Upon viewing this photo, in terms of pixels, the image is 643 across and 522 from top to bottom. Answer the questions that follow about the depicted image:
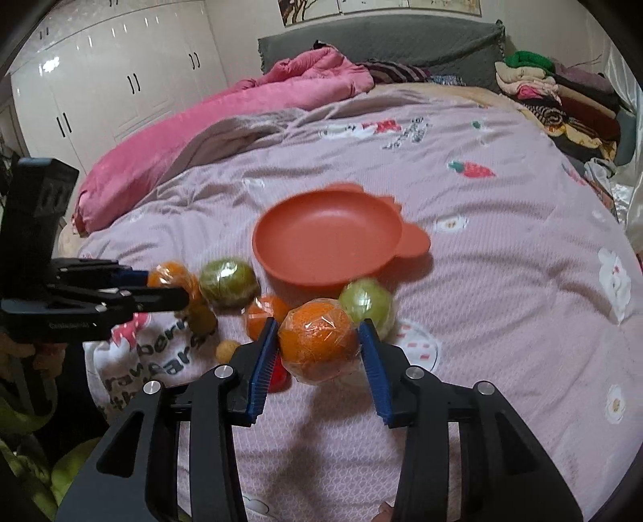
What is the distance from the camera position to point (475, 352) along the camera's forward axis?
0.440ft

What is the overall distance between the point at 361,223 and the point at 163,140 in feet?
1.71

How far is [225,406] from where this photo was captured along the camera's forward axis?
6.3cm

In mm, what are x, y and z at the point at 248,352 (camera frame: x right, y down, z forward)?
(-28, 35, 90)

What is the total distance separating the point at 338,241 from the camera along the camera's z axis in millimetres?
239

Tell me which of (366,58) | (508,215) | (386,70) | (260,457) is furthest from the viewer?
(366,58)

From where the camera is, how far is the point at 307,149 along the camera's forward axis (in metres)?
0.41

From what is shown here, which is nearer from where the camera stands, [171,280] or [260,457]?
[260,457]

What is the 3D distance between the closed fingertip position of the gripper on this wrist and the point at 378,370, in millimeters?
51

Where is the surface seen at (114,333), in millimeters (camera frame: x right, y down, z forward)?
(-227, 76, 196)

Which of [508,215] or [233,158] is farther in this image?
[233,158]

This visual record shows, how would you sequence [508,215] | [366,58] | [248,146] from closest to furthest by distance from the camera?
[508,215]
[248,146]
[366,58]

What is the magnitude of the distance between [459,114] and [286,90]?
0.51 meters

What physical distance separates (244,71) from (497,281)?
2961mm

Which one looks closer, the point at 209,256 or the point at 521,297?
the point at 521,297

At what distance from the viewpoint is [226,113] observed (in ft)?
1.67

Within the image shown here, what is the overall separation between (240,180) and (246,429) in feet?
1.08

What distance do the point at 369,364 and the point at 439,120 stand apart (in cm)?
61.0

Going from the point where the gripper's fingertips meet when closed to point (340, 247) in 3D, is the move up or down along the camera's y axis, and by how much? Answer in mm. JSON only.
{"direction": "up", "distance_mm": 53}

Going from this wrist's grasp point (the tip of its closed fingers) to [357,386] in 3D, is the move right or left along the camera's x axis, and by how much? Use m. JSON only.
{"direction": "right", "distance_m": 0.023}

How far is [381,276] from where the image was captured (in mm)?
189

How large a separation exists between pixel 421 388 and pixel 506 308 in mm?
138

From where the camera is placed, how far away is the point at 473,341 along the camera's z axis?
14.0 cm

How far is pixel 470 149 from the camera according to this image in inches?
13.18

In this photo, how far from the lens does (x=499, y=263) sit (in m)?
0.17

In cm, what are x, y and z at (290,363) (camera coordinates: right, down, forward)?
(-1.3, 4.5, 10.5)

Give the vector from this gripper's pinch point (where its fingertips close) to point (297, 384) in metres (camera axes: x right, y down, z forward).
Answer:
(-0.015, 0.044, 0.021)
